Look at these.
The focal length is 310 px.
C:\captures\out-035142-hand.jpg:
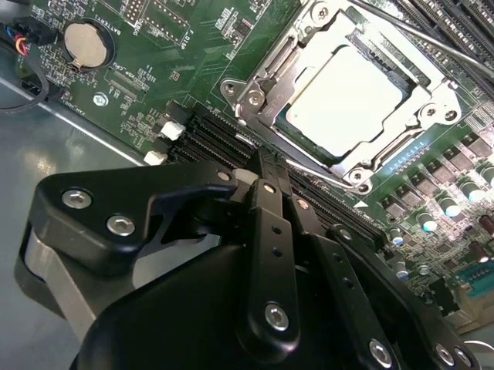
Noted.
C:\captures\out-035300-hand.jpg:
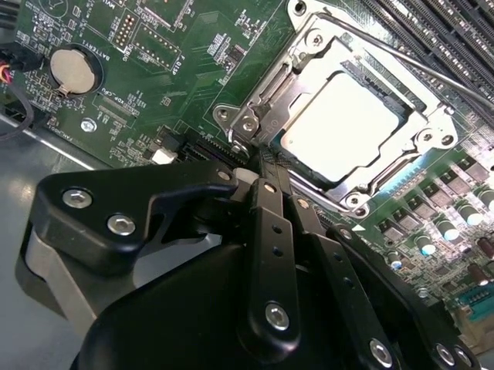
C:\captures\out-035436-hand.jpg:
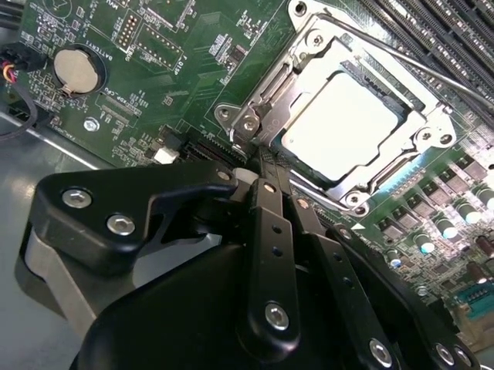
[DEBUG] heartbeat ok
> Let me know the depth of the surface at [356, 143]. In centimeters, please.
14.6 cm
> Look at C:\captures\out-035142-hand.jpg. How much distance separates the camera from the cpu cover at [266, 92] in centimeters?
14.7 cm
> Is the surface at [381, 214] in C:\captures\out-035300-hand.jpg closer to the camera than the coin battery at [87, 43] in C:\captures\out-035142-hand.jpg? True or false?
false
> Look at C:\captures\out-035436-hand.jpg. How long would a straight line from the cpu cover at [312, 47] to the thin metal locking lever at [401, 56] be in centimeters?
3.9 cm
